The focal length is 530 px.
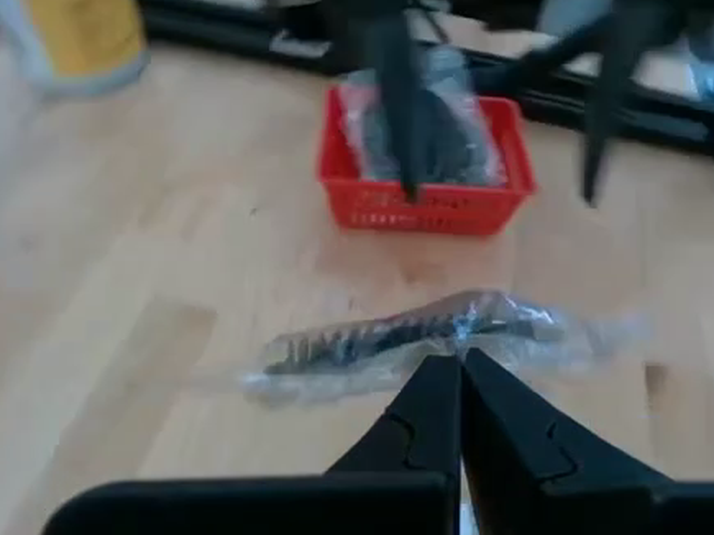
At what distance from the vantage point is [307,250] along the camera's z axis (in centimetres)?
39.1

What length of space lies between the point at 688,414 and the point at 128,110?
50.0cm

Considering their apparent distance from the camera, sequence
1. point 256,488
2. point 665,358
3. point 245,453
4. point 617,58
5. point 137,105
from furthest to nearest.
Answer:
point 137,105 → point 665,358 → point 245,453 → point 617,58 → point 256,488

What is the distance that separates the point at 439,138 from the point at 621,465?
35.0 cm

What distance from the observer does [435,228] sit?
396mm

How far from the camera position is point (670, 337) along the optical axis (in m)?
0.35

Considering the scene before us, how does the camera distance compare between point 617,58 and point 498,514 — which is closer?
point 498,514

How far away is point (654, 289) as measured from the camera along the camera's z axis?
378 millimetres

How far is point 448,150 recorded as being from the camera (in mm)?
384

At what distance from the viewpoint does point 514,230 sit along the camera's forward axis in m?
0.41

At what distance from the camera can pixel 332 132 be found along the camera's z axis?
0.40m

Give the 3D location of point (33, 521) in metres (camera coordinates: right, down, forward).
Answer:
(-0.159, 0.126, 0.275)

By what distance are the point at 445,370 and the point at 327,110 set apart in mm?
341

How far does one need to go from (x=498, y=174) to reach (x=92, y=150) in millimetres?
326

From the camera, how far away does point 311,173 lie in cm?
44.5

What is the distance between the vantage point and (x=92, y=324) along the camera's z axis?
1.143 ft

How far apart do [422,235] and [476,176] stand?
6.0 centimetres

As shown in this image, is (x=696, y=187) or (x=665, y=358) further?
(x=696, y=187)

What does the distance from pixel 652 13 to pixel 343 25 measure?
94mm

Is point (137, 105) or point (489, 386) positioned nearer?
point (489, 386)

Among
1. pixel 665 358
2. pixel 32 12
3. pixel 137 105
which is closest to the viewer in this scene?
pixel 665 358

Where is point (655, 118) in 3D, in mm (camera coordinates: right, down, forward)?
(290, -145, 491)

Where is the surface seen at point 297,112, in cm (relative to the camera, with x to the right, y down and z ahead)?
(-5.3, -14.3, 49.7)
